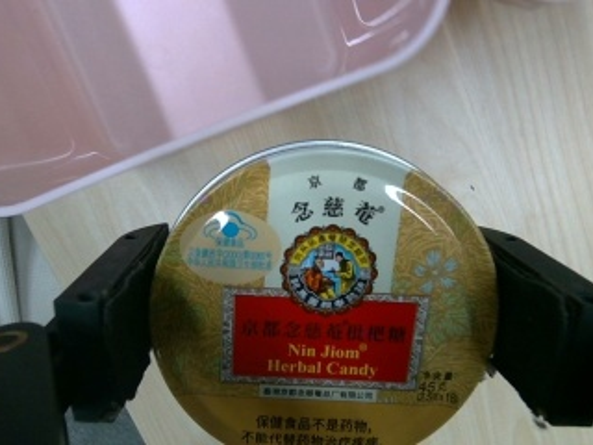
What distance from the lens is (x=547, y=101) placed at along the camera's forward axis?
0.242 metres

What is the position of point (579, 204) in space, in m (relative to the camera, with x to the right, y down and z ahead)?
(0.175, -0.011, 0.257)

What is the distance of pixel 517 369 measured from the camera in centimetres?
7.1

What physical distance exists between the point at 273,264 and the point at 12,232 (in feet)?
1.043

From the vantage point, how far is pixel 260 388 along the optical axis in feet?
0.241

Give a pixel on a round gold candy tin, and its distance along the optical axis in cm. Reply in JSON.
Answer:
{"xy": [327, 297], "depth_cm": 7.0}

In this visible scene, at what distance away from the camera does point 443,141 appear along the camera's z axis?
0.243 metres

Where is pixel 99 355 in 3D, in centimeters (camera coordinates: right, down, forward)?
(-3.1, 2.1, 6.2)

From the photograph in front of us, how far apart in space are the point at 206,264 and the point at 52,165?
8.26 inches

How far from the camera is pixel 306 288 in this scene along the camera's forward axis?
0.229 feet

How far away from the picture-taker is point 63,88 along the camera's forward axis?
221 millimetres

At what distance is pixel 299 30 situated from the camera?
0.734ft

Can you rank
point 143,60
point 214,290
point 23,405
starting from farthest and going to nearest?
point 143,60, point 214,290, point 23,405

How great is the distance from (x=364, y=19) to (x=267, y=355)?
20.9 cm

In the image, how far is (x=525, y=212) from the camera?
0.256m

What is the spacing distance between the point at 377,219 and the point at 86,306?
0.048 metres

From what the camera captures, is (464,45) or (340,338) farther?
(464,45)

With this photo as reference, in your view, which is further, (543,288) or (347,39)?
(347,39)
